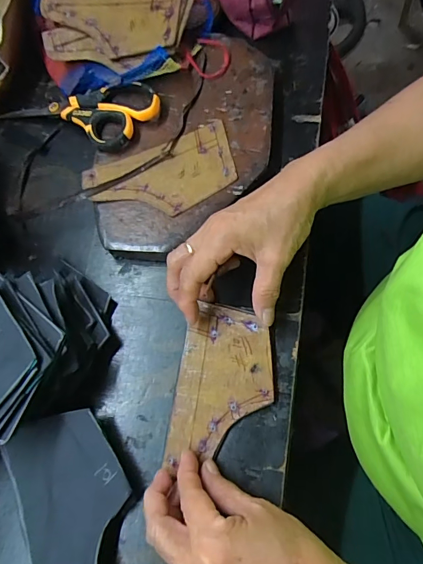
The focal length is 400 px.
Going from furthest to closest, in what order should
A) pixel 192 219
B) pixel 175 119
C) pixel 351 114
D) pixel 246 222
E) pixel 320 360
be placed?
pixel 320 360 → pixel 351 114 → pixel 175 119 → pixel 192 219 → pixel 246 222

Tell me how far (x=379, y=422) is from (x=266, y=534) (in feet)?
0.519

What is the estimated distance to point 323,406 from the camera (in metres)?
0.966

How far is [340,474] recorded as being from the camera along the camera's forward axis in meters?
0.408

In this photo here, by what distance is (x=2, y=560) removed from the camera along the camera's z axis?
1.014ft

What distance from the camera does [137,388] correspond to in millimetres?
349

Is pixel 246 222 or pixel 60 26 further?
pixel 60 26

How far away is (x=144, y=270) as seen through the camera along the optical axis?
1.290 feet

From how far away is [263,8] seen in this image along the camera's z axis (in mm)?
448

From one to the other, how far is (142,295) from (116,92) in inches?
8.91

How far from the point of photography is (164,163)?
0.411 meters

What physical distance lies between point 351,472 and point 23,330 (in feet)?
1.142

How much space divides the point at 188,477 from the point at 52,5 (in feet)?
1.568

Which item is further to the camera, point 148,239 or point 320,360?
point 320,360

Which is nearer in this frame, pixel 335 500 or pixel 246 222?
pixel 246 222

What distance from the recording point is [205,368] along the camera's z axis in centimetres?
34.1

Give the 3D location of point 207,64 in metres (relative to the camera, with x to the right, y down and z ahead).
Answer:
(-0.002, -0.233, 0.452)

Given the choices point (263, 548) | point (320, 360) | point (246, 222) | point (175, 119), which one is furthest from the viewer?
point (320, 360)

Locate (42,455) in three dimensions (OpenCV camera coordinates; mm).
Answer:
(-131, 138, 317)

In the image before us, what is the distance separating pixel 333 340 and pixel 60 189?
2.241 feet

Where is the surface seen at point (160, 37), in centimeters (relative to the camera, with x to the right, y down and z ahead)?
(-4.9, -24.8, 43.3)

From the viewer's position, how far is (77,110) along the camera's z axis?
45.0 centimetres

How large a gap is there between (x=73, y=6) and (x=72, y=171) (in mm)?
169
